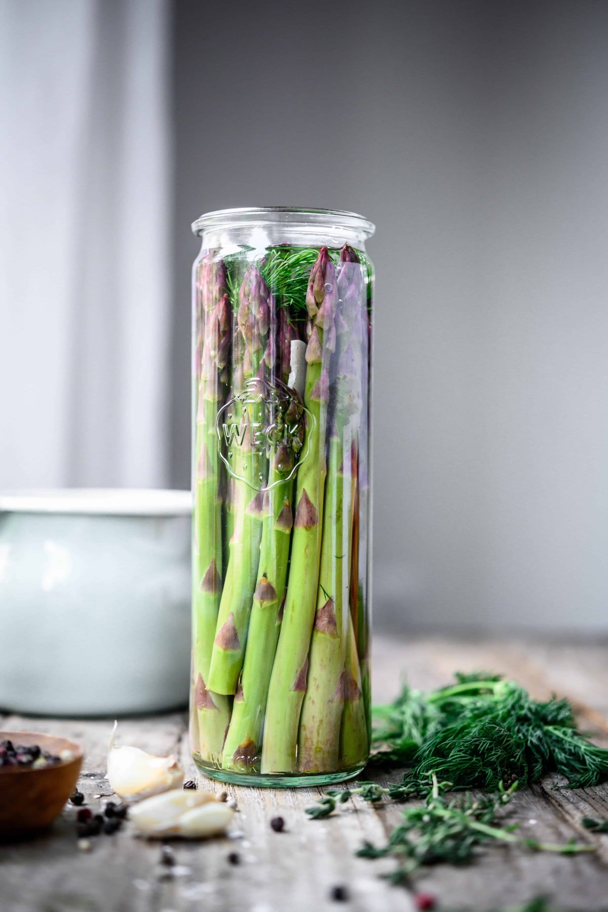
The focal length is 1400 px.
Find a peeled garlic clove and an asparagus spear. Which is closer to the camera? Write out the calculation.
Peeled garlic clove: pixel (182, 821), depth ≈ 46.5 cm
Asparagus spear: pixel (335, 537), depth ≈ 52.1 cm
Depths: 46.5 < 52.1
Closer to the camera: peeled garlic clove
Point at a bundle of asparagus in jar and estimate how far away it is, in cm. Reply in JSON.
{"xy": [281, 511], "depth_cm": 51.4}
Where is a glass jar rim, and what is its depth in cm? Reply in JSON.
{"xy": [283, 219], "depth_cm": 52.2}
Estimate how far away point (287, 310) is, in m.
0.512
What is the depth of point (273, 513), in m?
0.514
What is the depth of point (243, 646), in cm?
51.5
